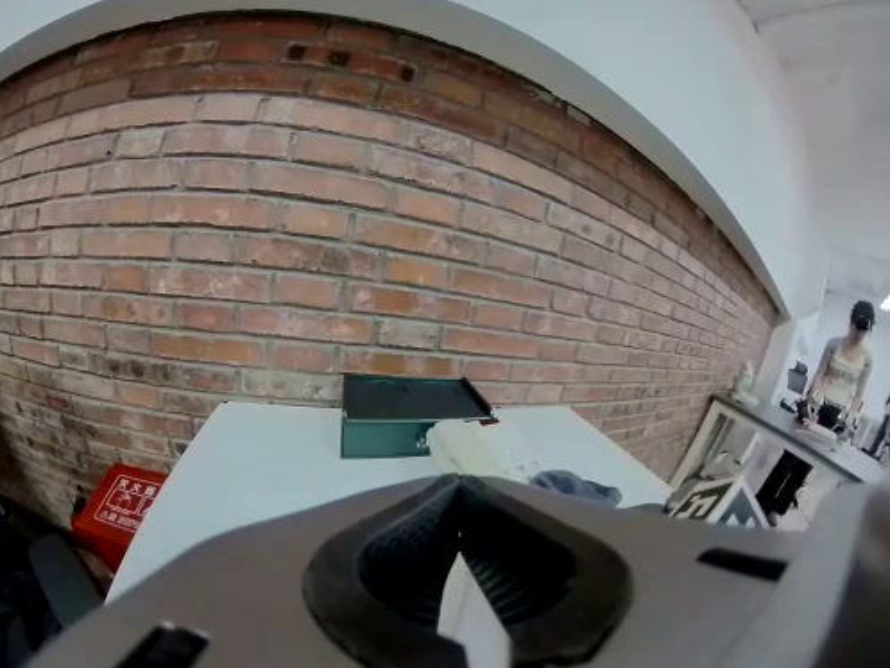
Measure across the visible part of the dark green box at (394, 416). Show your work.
Real span ~ 23.7 cm
Endpoints: (342, 416), (491, 416)
Span in pixels = 491 - 342 = 149 px
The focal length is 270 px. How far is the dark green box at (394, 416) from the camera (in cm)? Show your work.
Depth = focal length * real span / span in pixels = 270 * 23.7 / 149 = 42.9 cm
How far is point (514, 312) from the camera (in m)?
0.564
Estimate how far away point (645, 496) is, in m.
0.397
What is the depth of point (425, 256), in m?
0.468
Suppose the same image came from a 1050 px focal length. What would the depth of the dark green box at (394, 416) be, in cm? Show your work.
Depth = focal length * real span / span in pixels = 1050 * 23.7 / 149 = 167.0 cm
